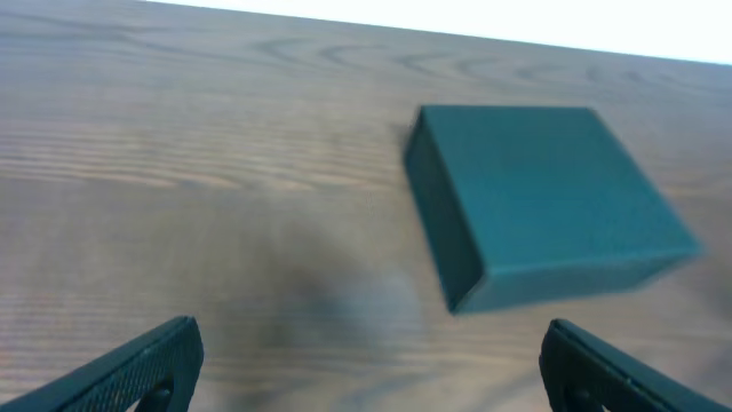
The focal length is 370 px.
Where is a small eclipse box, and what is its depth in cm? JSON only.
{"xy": [553, 224], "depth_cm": 29.0}
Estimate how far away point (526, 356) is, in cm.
30.9
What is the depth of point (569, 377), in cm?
8.3
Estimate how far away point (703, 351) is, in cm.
33.8
